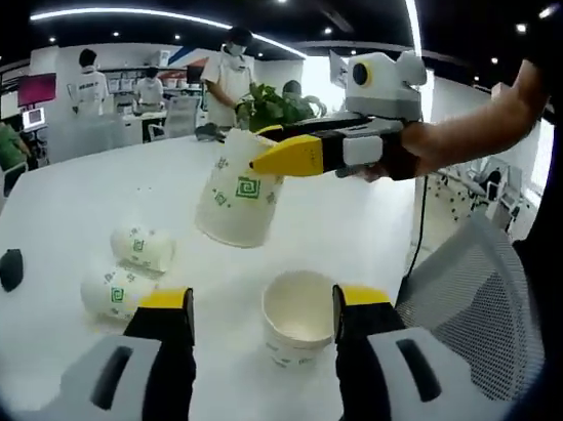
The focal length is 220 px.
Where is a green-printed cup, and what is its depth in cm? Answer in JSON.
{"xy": [237, 197], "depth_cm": 15.9}
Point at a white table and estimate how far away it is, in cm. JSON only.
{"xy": [83, 197], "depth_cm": 44.3}
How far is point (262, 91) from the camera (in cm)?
89.9
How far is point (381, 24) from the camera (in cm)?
285.4
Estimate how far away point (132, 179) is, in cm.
57.9
